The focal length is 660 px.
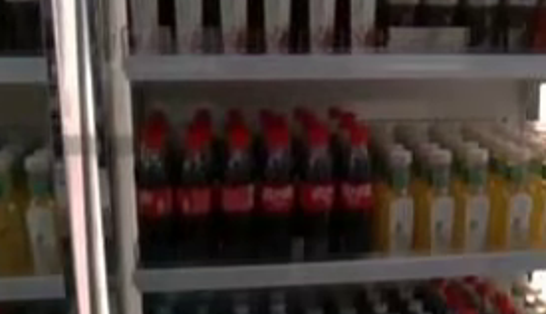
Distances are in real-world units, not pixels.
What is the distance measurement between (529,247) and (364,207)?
327 millimetres

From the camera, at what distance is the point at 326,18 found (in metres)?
1.137

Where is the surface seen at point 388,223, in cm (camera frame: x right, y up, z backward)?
(20.5, -11.9, -116.0)

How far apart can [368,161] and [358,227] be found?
0.391ft

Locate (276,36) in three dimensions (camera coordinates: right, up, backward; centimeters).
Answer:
(0.8, 19.7, -113.4)

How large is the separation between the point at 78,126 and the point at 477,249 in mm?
718

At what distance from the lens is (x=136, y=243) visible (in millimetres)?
1124

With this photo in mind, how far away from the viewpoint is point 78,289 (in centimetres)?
100.7

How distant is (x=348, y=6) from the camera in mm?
1152

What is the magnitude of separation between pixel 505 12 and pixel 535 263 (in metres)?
0.448

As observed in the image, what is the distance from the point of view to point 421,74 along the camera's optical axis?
3.726ft

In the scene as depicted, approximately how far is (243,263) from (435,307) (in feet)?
1.374

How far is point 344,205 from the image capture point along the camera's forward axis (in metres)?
1.150

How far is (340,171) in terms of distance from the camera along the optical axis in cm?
116.0

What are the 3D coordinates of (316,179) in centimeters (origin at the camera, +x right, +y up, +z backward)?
(7.6, -4.1, -113.9)

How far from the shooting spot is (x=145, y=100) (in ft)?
4.600

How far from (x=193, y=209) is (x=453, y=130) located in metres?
0.588

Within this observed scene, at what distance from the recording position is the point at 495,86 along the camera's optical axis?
1.519 meters
